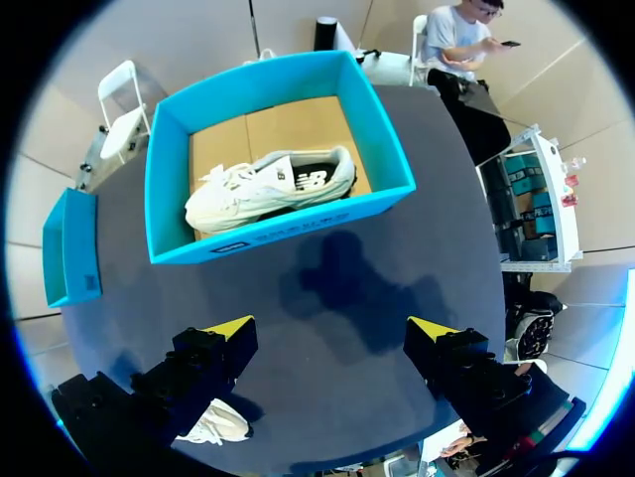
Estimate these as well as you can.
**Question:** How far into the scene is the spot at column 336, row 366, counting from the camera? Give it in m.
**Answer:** Around 0.357m.

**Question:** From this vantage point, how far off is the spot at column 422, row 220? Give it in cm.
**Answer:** Around 39.6cm.

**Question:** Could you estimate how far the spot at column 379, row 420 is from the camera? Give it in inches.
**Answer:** Around 13.9in.

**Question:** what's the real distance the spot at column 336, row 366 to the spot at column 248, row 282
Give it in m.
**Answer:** Around 0.231m.

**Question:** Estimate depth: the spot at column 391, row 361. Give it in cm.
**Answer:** Around 36.9cm.

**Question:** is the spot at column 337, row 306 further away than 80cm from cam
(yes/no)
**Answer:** No.

